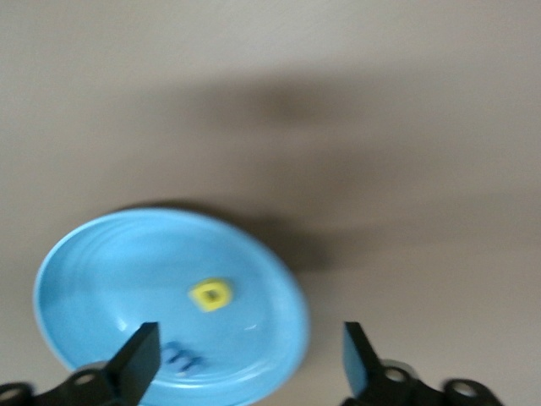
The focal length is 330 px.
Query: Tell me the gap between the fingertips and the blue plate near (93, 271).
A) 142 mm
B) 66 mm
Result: A) 142 mm
